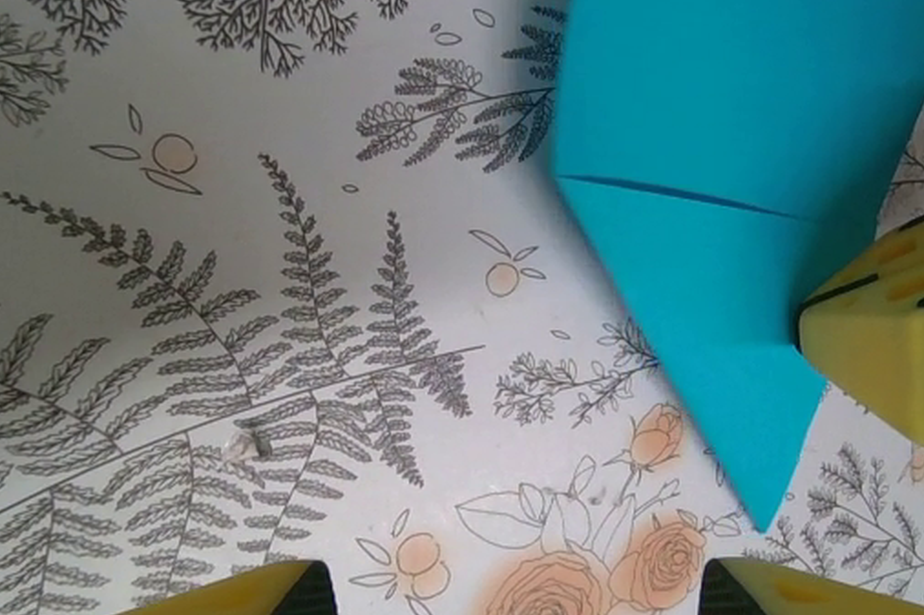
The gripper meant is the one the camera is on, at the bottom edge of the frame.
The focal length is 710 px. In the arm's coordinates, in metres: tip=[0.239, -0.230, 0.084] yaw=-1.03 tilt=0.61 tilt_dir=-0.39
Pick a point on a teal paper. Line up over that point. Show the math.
Teal paper: at (758, 37)
Spot straight below the gripper: (354, 462)
Offset right in the image ~ 0.088 m
Offset up in the image ~ 0.093 m
Image right, in the arm's axes = (cos(yaw), sin(yaw)) = (cos(-1.03), sin(-1.03)) = (0.515, -0.857)
Image up, in the arm's axes = (-sin(yaw), cos(yaw)) = (0.857, 0.515)
Move = offset right * image right + offset up * image up = 0.088 * (0.515, -0.857) + 0.093 * (0.857, 0.515) = (0.125, -0.028) m
Target = tip + move = (0.239, -0.230) + (0.125, -0.028) = (0.364, -0.258) m
Length of the move = sqrt(0.125**2 + (-0.028)**2) = 0.128 m
Lined up already (within 0.02 m)? 0.128 >= 0.02, so no
